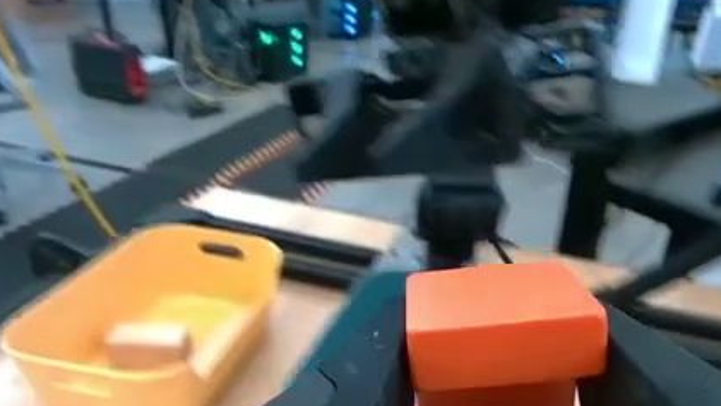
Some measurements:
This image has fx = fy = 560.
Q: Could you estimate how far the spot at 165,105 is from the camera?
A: Its depth is about 13.4ft.
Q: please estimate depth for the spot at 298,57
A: Maybe 16.2ft.
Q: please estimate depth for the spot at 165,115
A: I'd estimate 12.8ft.
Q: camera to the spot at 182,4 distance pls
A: Its depth is about 14.4ft.
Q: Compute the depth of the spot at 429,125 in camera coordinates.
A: Estimated at 0.7ft.
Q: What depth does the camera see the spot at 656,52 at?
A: The spot at 656,52 sits about 3.1ft away.
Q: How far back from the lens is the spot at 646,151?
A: Somewhere near 2.7ft.
